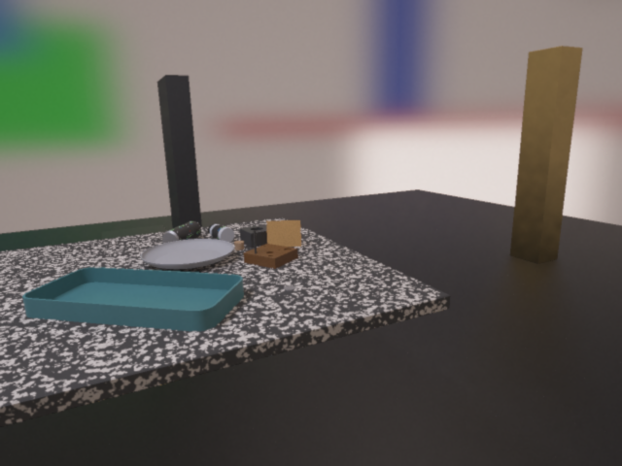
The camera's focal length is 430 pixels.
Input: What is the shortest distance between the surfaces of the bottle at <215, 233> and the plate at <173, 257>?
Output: about 4.6cm
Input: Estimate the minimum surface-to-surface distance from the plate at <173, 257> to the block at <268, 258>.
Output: about 3.3cm
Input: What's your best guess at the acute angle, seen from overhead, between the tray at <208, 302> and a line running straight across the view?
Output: about 12°
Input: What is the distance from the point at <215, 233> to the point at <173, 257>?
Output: about 18.4cm
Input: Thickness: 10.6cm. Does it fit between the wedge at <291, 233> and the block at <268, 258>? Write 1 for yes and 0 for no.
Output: 0
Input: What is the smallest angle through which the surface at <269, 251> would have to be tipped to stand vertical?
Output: about 89°
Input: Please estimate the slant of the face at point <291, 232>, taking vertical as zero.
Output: about 0°
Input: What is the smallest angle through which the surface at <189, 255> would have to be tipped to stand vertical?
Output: about 90°
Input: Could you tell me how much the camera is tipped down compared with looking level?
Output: about 14°
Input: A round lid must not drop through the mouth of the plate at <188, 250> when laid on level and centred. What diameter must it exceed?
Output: about 22.3cm
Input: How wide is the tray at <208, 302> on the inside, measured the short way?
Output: about 17.1cm
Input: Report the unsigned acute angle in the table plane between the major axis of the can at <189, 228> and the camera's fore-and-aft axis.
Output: about 15°
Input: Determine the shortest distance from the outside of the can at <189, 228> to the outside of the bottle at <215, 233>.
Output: about 1.8cm
